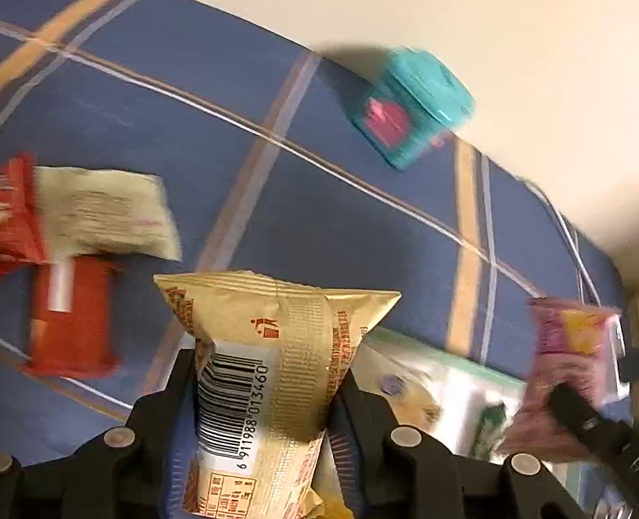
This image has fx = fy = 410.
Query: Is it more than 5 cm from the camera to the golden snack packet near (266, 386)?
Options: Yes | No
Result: Yes
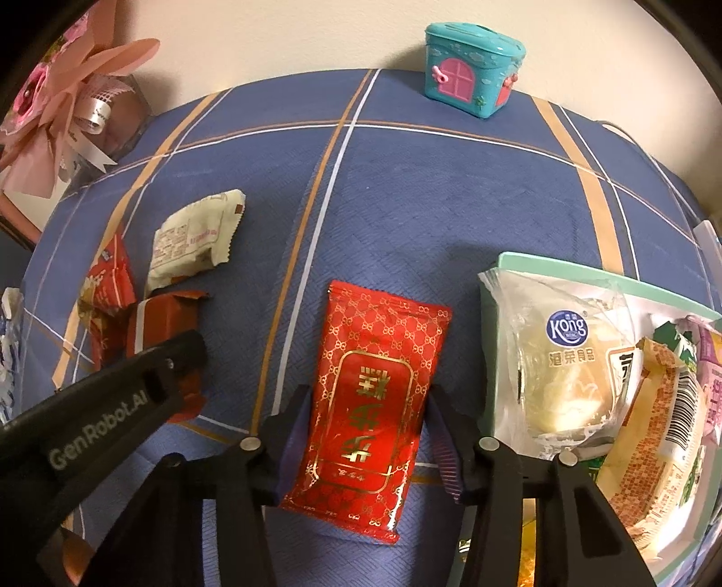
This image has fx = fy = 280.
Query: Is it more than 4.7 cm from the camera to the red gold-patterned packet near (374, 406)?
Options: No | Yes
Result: Yes
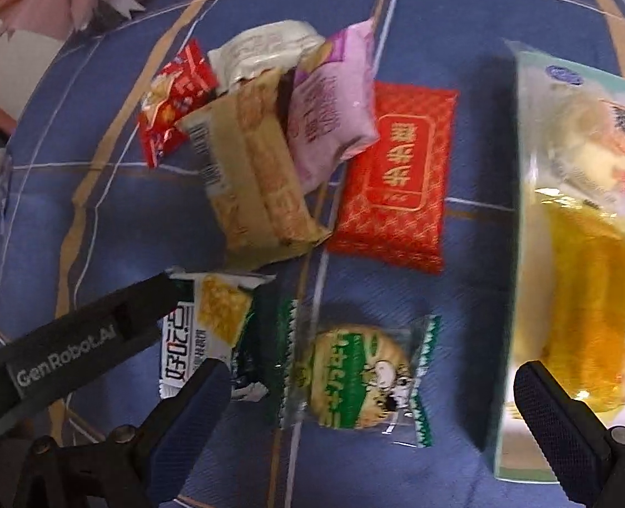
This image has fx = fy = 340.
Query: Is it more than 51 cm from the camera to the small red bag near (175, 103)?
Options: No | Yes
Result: No
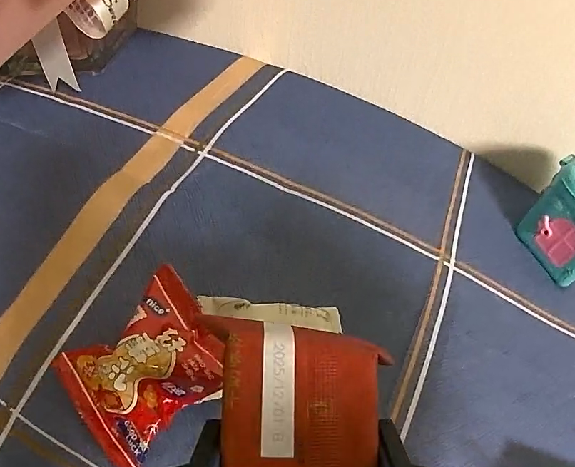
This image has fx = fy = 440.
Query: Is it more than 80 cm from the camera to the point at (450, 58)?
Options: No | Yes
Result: No
